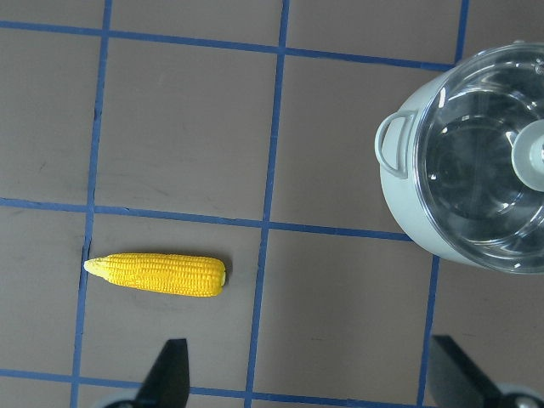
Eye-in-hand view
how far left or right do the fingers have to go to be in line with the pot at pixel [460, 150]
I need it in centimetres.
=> Right 22.1 centimeters
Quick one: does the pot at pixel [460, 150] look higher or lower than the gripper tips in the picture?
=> Higher
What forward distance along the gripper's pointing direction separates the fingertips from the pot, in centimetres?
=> 34.5 centimeters
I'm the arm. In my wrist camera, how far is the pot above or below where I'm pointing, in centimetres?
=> Up 9.0 centimeters
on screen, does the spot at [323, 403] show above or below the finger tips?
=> Below
